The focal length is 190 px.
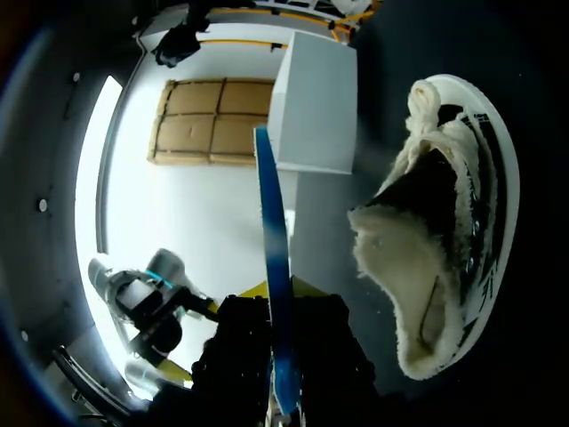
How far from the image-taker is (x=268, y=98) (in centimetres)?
137.2

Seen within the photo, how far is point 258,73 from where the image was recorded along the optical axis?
4.632 feet

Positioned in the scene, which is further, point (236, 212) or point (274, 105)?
point (236, 212)

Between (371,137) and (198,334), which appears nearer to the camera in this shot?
(371,137)

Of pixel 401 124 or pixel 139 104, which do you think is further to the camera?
pixel 139 104

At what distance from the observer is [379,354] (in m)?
0.181

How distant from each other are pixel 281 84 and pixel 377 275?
0.581 metres

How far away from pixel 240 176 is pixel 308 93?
1279 millimetres

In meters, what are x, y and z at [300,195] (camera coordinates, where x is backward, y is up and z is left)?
(-0.673, 0.057, -0.055)

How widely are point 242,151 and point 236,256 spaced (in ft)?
2.839

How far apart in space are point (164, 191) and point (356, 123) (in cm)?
158.6

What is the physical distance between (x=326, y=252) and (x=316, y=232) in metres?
0.086

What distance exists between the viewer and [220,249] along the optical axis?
1.515m

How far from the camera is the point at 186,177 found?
1.415 metres

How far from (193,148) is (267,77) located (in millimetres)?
931

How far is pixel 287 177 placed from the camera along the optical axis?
1.549 meters

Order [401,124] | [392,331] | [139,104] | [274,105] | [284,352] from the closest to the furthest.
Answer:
[284,352], [392,331], [401,124], [274,105], [139,104]

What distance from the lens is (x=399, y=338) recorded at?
0.113m

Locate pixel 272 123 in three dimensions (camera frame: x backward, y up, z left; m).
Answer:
(-0.617, 0.312, 0.043)

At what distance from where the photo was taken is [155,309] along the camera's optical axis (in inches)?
7.48

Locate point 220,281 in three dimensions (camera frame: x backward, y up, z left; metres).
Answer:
(-1.530, -0.625, 0.567)

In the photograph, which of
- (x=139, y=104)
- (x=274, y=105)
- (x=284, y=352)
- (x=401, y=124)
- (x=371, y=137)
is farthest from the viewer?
(x=139, y=104)

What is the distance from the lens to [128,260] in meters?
1.318
